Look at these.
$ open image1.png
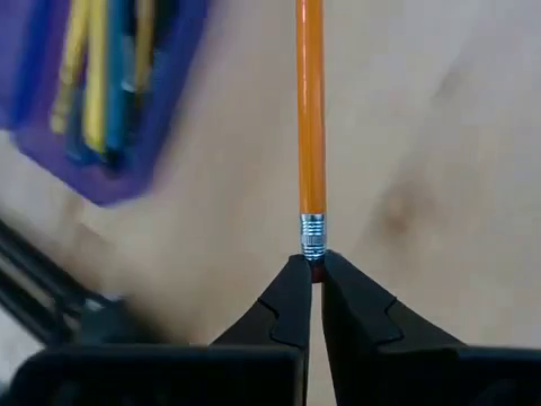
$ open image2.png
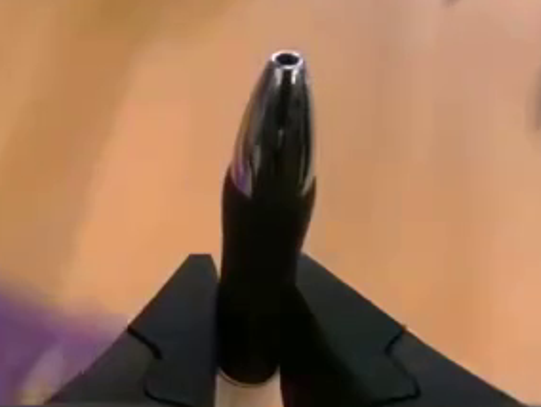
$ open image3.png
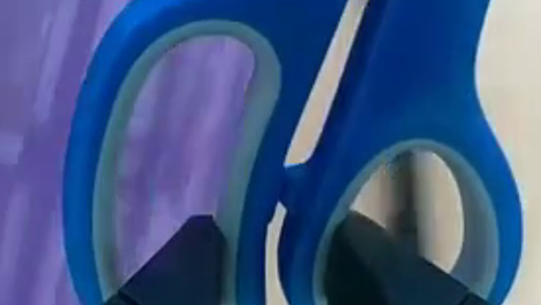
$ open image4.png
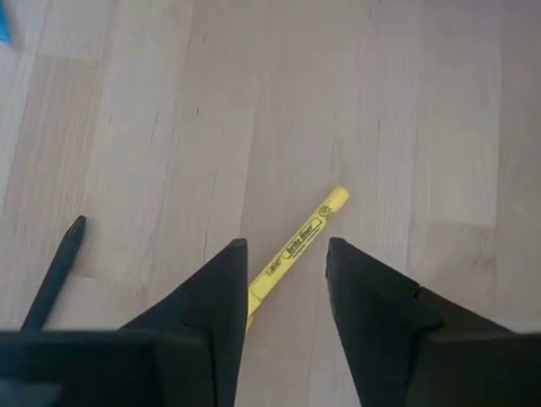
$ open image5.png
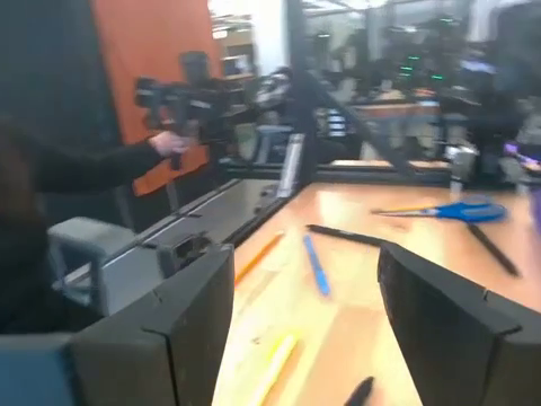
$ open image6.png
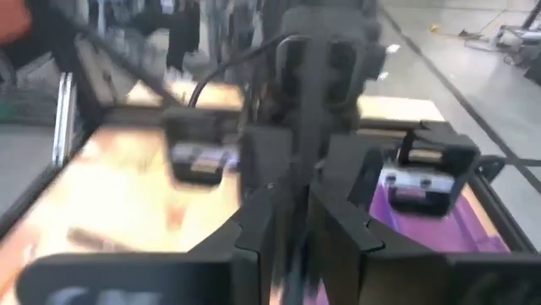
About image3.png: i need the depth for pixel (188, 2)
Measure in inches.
3.5
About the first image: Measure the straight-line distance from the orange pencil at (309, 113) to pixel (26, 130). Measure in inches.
14.6
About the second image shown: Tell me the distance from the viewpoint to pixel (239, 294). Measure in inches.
3.4
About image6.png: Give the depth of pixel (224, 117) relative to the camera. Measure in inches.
6.8
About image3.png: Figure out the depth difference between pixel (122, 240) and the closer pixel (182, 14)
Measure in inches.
5.4
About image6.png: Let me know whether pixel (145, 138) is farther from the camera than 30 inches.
No.
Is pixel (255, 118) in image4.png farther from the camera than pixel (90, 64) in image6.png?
No.
